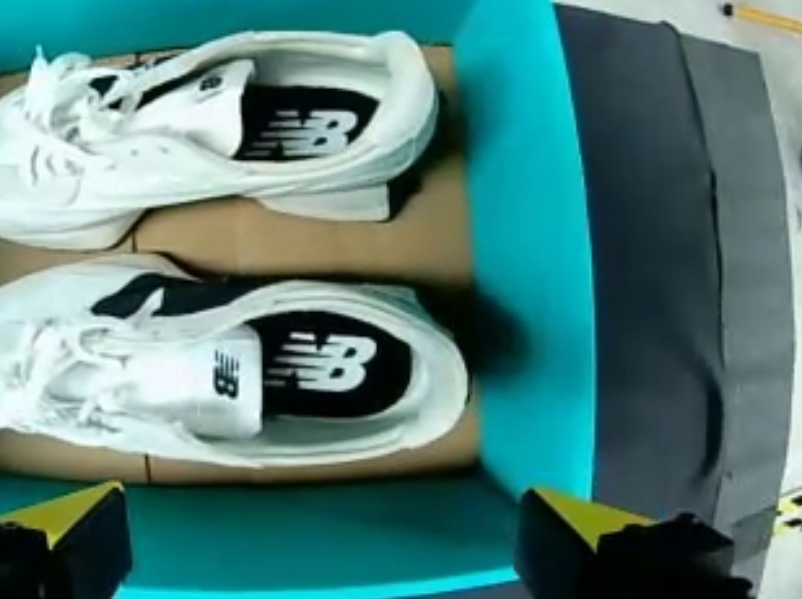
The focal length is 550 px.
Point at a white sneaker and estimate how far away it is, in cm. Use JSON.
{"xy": [299, 123], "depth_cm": 28.6}
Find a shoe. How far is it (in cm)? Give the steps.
Pixel: (125, 356)
Endpoints: (196, 461), (219, 283)
Size in pixels = √((219 − 196)² + (461 − 283)²) = 179 px
Real size ≈ 8.1 cm
Depth = focal length × real size ÷ size in pixels = 550 × 8.1 ÷ 179 = 24.9 cm
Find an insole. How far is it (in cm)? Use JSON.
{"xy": [328, 364], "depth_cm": 28.1}
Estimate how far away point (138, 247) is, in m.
0.326
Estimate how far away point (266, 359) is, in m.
0.281
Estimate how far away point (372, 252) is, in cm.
32.9
